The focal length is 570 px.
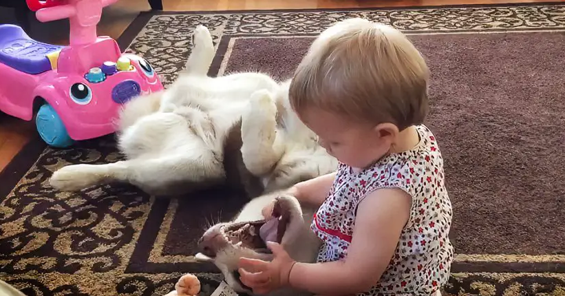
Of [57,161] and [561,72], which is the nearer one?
[57,161]

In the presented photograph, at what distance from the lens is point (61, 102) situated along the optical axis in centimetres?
163

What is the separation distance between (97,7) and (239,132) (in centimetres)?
62

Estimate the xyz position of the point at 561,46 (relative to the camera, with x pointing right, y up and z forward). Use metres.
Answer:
(1.13, 0.41, 2.30)

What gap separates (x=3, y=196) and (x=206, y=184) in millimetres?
541

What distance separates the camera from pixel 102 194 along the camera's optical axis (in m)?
1.46

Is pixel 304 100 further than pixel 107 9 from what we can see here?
No

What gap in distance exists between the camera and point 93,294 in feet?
3.70

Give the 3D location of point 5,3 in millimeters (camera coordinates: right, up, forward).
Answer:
(-1229, 644, 2540)

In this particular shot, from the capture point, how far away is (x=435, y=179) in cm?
89

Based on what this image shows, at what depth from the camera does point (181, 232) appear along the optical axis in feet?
4.30

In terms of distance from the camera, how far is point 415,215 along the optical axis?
2.86 feet

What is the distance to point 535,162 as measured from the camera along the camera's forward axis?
152cm

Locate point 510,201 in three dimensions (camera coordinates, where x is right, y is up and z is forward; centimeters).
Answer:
(55, -13, 137)

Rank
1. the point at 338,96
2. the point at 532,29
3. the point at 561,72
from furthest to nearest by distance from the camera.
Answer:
the point at 532,29 > the point at 561,72 > the point at 338,96

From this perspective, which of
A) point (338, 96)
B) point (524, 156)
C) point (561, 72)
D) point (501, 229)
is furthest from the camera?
point (561, 72)

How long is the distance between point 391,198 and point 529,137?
3.24 ft

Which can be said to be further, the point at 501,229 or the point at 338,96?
the point at 501,229

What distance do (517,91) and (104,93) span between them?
53.2 inches

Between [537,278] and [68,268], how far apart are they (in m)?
0.96

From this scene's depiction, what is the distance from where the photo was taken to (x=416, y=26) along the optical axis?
2669mm

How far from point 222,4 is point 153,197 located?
6.61 ft

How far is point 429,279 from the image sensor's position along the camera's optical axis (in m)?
0.93
